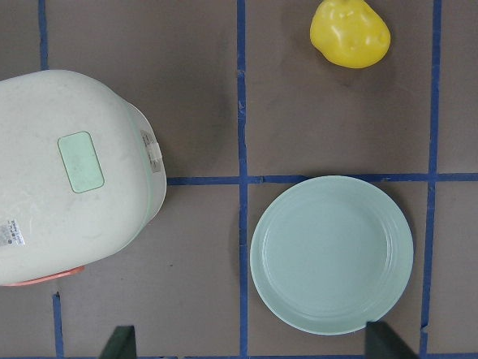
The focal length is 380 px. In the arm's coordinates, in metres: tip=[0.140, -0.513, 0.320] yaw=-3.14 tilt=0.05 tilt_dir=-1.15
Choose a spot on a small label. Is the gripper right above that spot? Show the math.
Small label: pixel (6, 235)
Where the gripper would land: (235, 228)
Offset right in the picture ≈ -0.187 m
Offset up in the picture ≈ 0.023 m
Picture right, in the arm's axes = (cos(yaw), sin(yaw)) = (cos(-3.14), sin(-3.14)) = (-1.000, -0.002)
Picture up, in the arm's axes = (-sin(yaw), cos(yaw)) = (0.002, -1.000)
Move = offset right × picture right + offset up × picture up = -0.187 × (-1.000, -0.002) + 0.023 × (0.002, -1.000) = (0.187, -0.023) m
New position = tip + move = (0.140, -0.513) + (0.187, -0.023) = (0.327, -0.536) m
Distance to move = √(0.187² + (-0.023)²) = 0.188 m
Lined up (within 0.02 m)? 0.188 ≥ 0.02, so no
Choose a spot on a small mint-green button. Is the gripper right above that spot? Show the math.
Small mint-green button: pixel (76, 146)
Where the gripper would land: (235, 228)
Offset right in the picture ≈ -0.127 m
Offset up in the picture ≈ 0.092 m
Picture right, in the arm's axes = (cos(yaw), sin(yaw)) = (cos(-3.14), sin(-3.14)) = (-1.000, -0.002)
Picture up, in the arm's axes = (-sin(yaw), cos(yaw)) = (0.002, -1.000)
Move = offset right × picture right + offset up × picture up = -0.127 × (-1.000, -0.002) + 0.092 × (0.002, -1.000) = (0.127, -0.092) m
New position = tip + move = (0.140, -0.513) + (0.127, -0.092) = (0.267, -0.605) m
Distance to move = √(0.127² + (-0.092)²) = 0.157 m
Lined up (within 0.02 m)? 0.157 ≥ 0.02, so no
